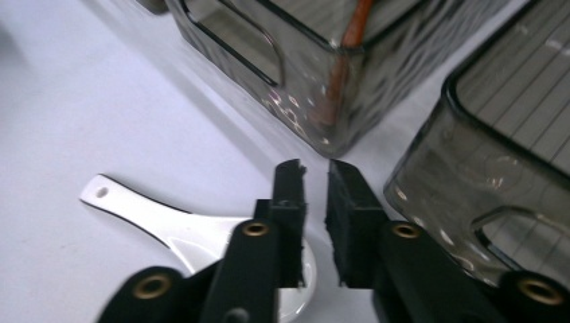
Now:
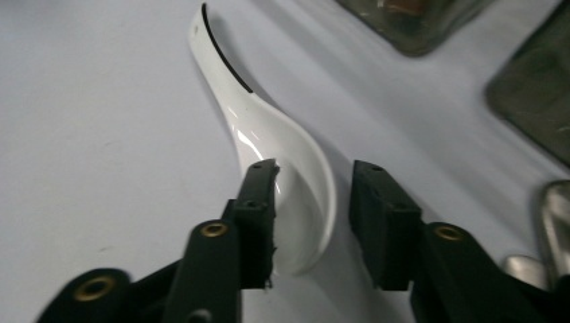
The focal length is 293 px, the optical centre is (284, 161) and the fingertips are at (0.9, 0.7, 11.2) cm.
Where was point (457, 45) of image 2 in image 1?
[365, 146]
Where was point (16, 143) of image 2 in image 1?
out of view
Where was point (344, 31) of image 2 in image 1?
[274, 134]
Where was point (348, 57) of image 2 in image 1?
[279, 158]
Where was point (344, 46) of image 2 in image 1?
[276, 149]
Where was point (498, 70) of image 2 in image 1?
[395, 168]
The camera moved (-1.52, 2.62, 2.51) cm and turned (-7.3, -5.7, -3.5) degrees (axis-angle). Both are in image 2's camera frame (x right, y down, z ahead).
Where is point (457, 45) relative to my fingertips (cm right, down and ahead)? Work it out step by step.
Match in image 1: (365, 146)
Lens distortion: small
Corrected for the turn = (365, 146) rotated by (7.3, 5.7, 3.5) degrees = (401, 113)
Parallax in y = 113 - 45 = 68 px
Pixels from centre = 113 - 161 = -48 px
Depth = (focal length · move down - pixels from centre · move ahead) / parallax = (293 · 2.62 - (-48) · 2.51) / 68 = (767.66 - (-120.48)) / 68 = 888.14 / 68 = 13.1 cm
Right of the camera = (x - centre x) · depth / focal length = (457 - 284) · 13.1 / 293 = 7.7 cm
Down from the camera = (y - centre y) · depth / focal length = (45 - 161) · 13.1 / 293 = -5.2 cm
Offset = (right, down, depth) - fingertips = (7.7, -5.2, 13.1) - (0.9, 0.7, 11.2) = (6.8, -5.9, 1.9) cm
Would the fingertips close on that exact spot? no
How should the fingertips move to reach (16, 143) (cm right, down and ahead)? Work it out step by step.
Match in image 1: out of view, so can't triangulate
Depth by eye ≈ 14.8 cm
Right of the camera ≈ -13.7 cm
Down from the camera ≈ -0.9 cm
Offset = (right, down, depth) - fingertips = (-13.7, -0.9, 14.8) - (0.9, 0.7, 11.2) = (-14.6, -1.6, 3.6) cm
Would the fingertips close on that exact spot? no
